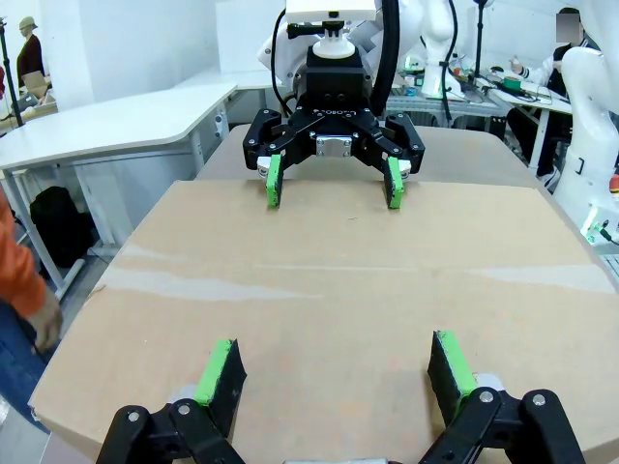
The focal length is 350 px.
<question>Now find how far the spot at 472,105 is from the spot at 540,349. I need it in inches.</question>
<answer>63.0 inches.</answer>
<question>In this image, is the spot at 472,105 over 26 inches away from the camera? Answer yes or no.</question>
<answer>Yes.</answer>
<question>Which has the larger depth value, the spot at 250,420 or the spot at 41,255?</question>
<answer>The spot at 41,255.</answer>
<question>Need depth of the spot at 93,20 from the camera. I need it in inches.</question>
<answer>46.0 inches.</answer>
